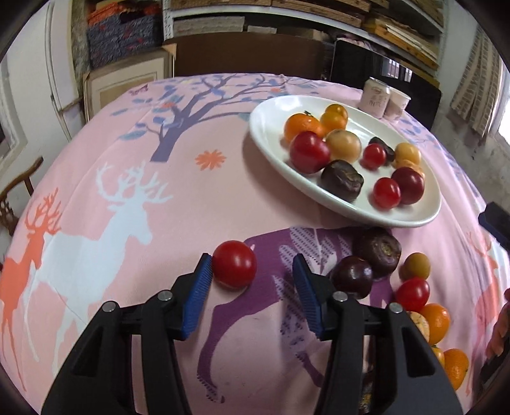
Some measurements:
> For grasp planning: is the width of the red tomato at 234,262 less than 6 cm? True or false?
true
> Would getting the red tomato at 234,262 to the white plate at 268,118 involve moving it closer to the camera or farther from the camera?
farther
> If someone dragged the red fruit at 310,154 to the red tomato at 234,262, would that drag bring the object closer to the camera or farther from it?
closer
